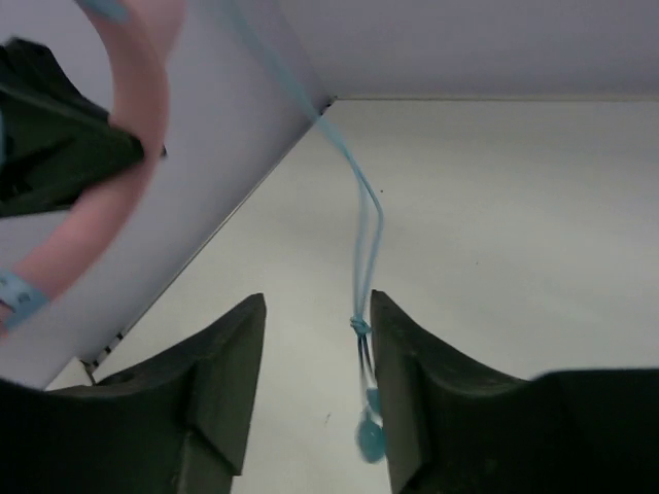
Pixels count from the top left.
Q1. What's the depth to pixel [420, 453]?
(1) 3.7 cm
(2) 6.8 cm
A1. 2

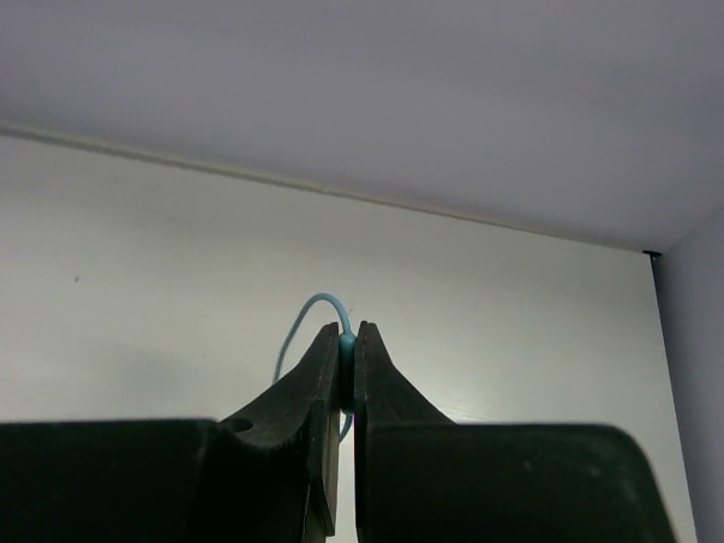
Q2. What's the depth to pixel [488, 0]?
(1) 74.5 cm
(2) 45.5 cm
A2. 2

